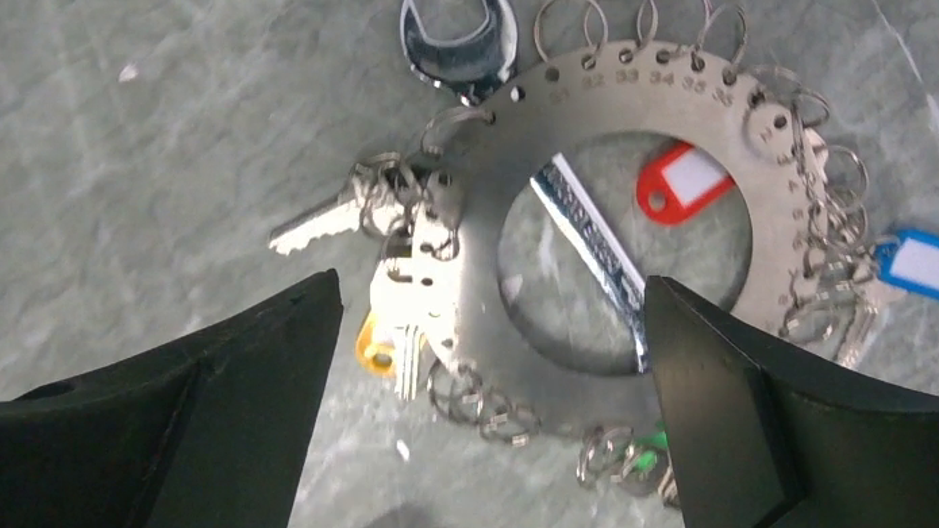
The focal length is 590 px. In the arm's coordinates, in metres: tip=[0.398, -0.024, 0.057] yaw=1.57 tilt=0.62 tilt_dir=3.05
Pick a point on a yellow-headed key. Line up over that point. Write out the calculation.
Yellow-headed key: at (376, 345)
Going straight down, the gripper lands at: (490, 234)
Gap right in the image ≈ -0.040 m
Gap up in the image ≈ -0.038 m
Image right, in the arm's axes = (cos(yaw), sin(yaw)) = (cos(1.57), sin(1.57)) = (0.001, 1.000)
Image up, in the arm's axes = (-sin(yaw), cos(yaw)) = (-1.000, 0.001)
Move = gap right * image right + gap up * image up = -0.040 * (0.001, 1.000) + (-0.038) * (-1.000, 0.001) = (0.038, -0.040) m
Goal = tip + move = (0.398, -0.024) + (0.038, -0.040) = (0.436, -0.064) m
Distance to move = sqrt(0.038^2 + (-0.040)^2) = 0.055 m
Lined up before the move (within 0.02 m)? 0.055 >= 0.02, so no
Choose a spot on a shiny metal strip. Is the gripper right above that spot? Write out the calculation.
Shiny metal strip: at (596, 250)
Going straight down, the gripper lands at: (490, 234)
Gap right in the image ≈ 0.036 m
Gap up in the image ≈ -0.006 m
Image right, in the arm's axes = (cos(yaw), sin(yaw)) = (cos(1.57), sin(1.57)) = (0.001, 1.000)
Image up, in the arm's axes = (-sin(yaw), cos(yaw)) = (-1.000, 0.001)
Move = gap right * image right + gap up * image up = 0.036 * (0.001, 1.000) + (-0.006) * (-1.000, 0.001) = (0.006, 0.036) m
Goal = tip + move = (0.398, -0.024) + (0.006, 0.036) = (0.404, 0.012) m
Distance to move = sqrt(0.006^2 + 0.036^2) = 0.036 m
Lined up (within 0.02 m)? 0.036 >= 0.02, so no
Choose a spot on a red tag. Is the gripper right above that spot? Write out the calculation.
Red tag: at (684, 181)
Going straight down, the gripper lands at: (490, 234)
Gap right in the image ≈ 0.063 m
Gap up in the image ≈ 0.018 m
Image right, in the arm's axes = (cos(yaw), sin(yaw)) = (cos(1.57), sin(1.57)) = (0.001, 1.000)
Image up, in the arm's axes = (-sin(yaw), cos(yaw)) = (-1.000, 0.001)
Move = gap right * image right + gap up * image up = 0.063 * (0.001, 1.000) + 0.018 * (-1.000, 0.001) = (-0.018, 0.063) m
Goal = tip + move = (0.398, -0.024) + (-0.018, 0.063) = (0.380, 0.039) m
Distance to move = sqrt((-0.018)^2 + 0.063^2) = 0.066 m
Lined up (within 0.02 m)? 0.066 >= 0.02, so no
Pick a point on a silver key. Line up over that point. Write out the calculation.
Silver key: at (318, 226)
Going straight down, the gripper lands at: (490, 234)
Gap right in the image ≈ -0.056 m
Gap up in the image ≈ 0.005 m
Image right, in the arm's axes = (cos(yaw), sin(yaw)) = (cos(1.57), sin(1.57)) = (0.001, 1.000)
Image up, in the arm's axes = (-sin(yaw), cos(yaw)) = (-1.000, 0.001)
Move = gap right * image right + gap up * image up = -0.056 * (0.001, 1.000) + 0.005 * (-1.000, 0.001) = (-0.005, -0.056) m
Goal = tip + move = (0.398, -0.024) + (-0.005, -0.056) = (0.393, -0.080) m
Distance to move = sqrt((-0.005)^2 + (-0.056)^2) = 0.056 m
Lined up before the move (within 0.02 m)? 0.056 >= 0.02, so no
